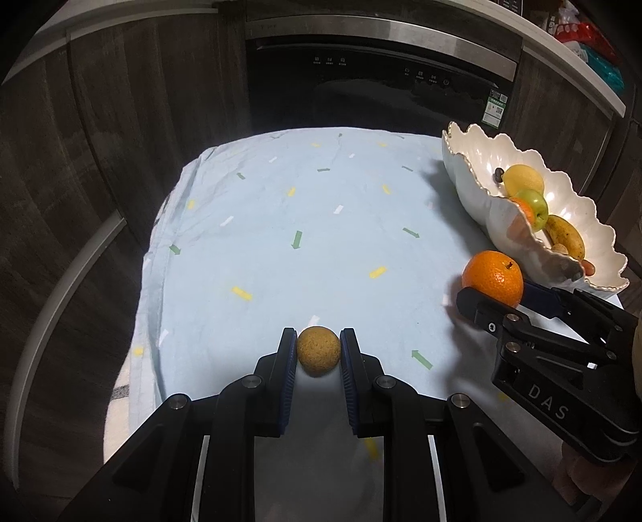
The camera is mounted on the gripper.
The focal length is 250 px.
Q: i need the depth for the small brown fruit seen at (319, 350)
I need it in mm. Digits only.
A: 107
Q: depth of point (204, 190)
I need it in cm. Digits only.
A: 21.9
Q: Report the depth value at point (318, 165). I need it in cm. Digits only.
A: 25.8
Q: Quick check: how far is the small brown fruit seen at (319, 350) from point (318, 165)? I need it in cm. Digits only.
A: 21.7
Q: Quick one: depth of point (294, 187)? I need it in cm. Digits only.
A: 22.8
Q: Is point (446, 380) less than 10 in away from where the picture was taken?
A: Yes
